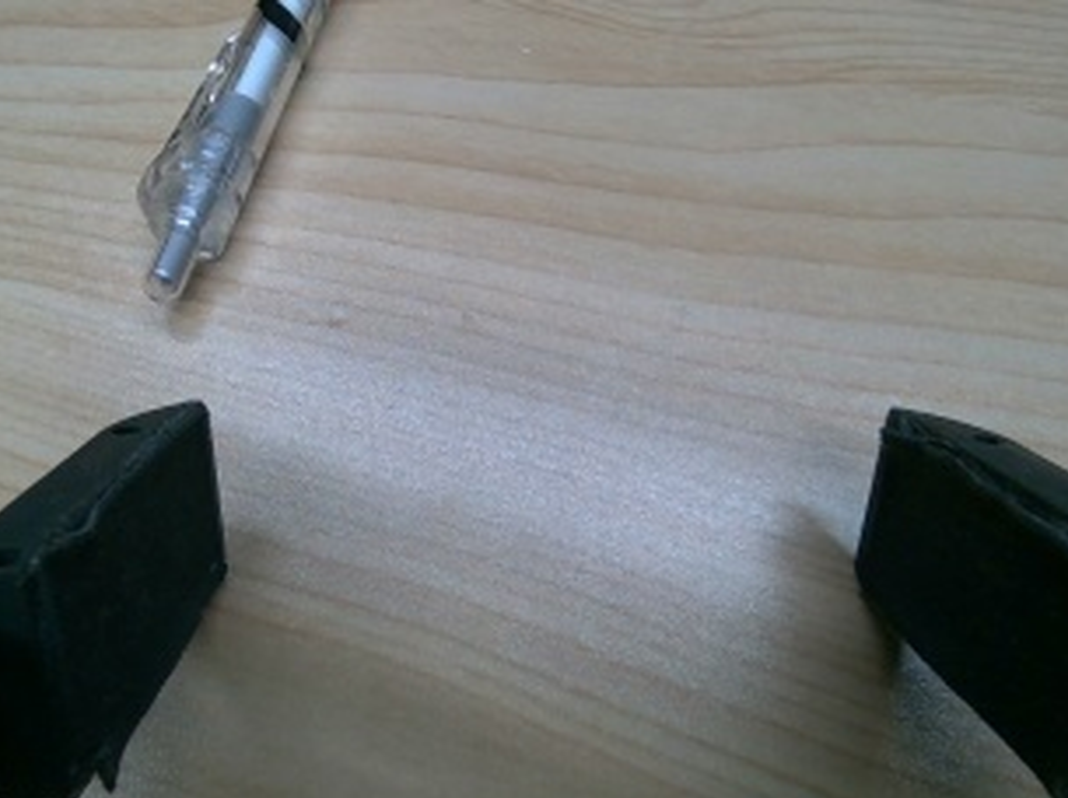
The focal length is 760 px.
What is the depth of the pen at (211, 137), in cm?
12.2
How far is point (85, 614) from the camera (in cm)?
6.4
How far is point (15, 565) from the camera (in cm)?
5.9
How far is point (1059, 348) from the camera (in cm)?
11.7
